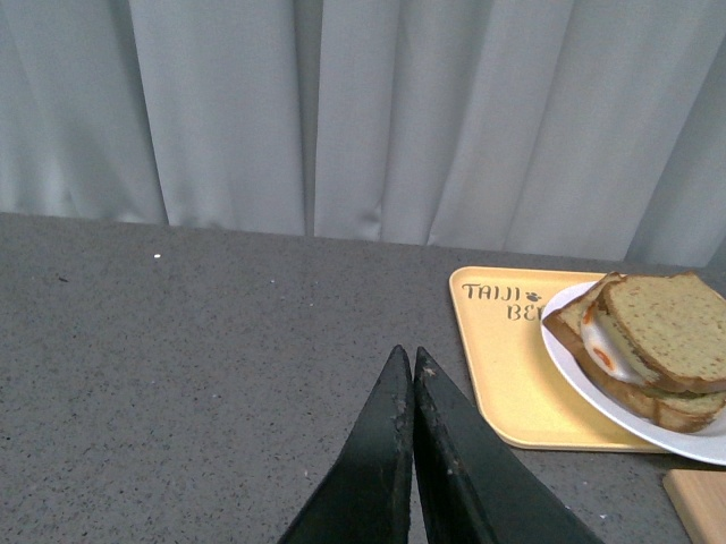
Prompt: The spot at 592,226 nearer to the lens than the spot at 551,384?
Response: no

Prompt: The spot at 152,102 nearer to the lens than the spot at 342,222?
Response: yes

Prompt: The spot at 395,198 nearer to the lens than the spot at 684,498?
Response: no

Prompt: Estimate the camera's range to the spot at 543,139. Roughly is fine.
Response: about 49 cm

